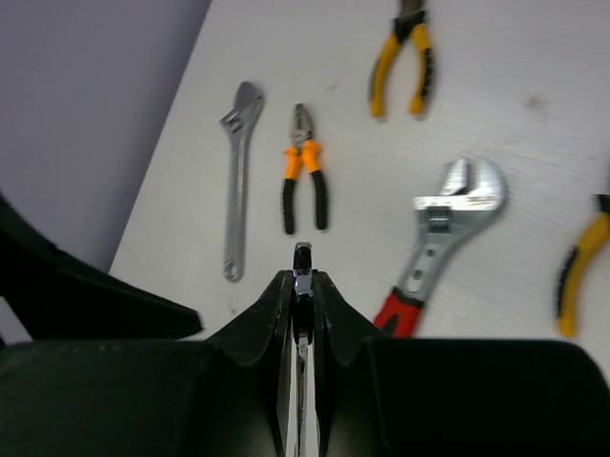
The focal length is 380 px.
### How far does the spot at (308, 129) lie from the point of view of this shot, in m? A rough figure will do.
I'd say 0.40 meters.

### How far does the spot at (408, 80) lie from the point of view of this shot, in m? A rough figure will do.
I'd say 0.34 meters.

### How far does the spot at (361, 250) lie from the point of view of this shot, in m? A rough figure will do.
I'd say 0.35 meters.

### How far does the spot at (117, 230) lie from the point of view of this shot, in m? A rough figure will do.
I'd say 0.64 meters.

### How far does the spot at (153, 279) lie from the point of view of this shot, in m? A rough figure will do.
I'd say 0.54 meters.

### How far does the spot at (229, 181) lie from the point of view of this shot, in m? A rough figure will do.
I'd say 0.47 meters.

